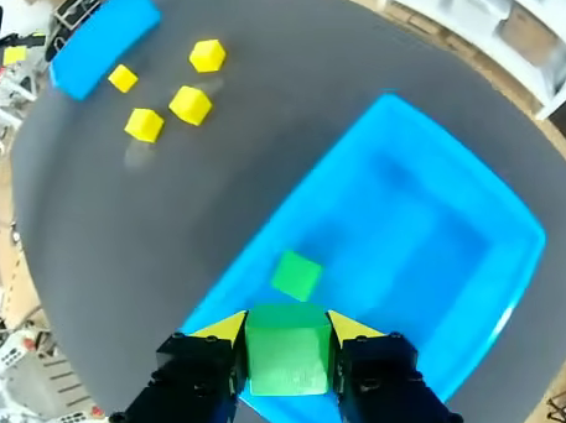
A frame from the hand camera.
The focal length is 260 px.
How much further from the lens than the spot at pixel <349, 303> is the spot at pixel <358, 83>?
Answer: 4.2 cm
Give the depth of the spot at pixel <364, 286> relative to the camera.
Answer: 20.4 cm
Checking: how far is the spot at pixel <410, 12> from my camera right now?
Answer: 102.1 cm
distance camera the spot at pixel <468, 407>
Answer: 15.7 cm
